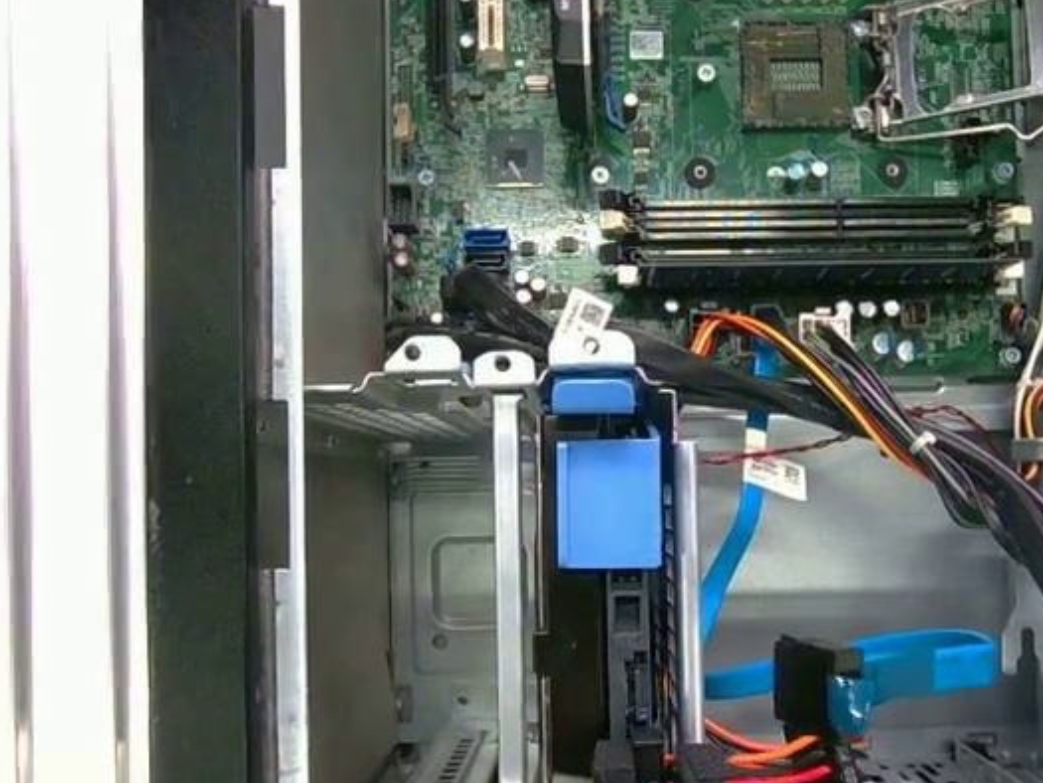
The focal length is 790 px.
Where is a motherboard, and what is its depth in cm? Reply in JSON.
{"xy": [664, 152], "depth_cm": 30.7}
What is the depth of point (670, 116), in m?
0.307
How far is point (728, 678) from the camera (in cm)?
21.4
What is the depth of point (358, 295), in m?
0.256
